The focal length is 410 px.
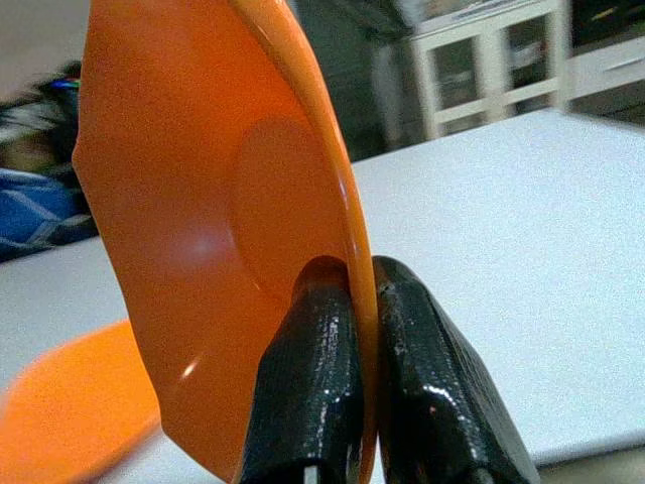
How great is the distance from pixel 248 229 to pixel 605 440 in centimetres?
19.8

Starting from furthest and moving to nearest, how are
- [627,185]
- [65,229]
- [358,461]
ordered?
[65,229], [627,185], [358,461]

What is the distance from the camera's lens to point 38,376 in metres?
0.387

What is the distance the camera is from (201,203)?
165 mm

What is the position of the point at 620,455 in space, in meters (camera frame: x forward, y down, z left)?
(0.192, 0.102, -0.140)

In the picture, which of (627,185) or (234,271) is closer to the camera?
(234,271)

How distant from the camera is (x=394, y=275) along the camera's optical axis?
75mm

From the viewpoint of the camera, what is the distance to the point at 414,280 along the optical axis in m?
0.073

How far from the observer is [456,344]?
6.3 cm

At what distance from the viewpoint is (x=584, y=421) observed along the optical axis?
0.683ft

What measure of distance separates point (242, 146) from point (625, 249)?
328 mm

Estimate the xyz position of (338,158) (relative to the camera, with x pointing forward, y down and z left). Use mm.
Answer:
(65, -13, -2)

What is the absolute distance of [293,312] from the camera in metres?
0.069

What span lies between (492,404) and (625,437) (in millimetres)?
194

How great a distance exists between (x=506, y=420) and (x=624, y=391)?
210mm

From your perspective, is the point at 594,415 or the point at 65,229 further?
the point at 65,229

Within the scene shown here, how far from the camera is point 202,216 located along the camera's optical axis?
167mm

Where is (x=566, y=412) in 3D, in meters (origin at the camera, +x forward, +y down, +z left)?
(0.215, 0.092, -0.129)

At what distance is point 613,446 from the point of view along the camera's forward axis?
0.643 ft

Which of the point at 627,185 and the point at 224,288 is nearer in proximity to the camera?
the point at 224,288

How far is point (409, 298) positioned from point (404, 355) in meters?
0.011

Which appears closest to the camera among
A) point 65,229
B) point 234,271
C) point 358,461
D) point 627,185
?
point 358,461

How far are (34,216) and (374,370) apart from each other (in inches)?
46.84
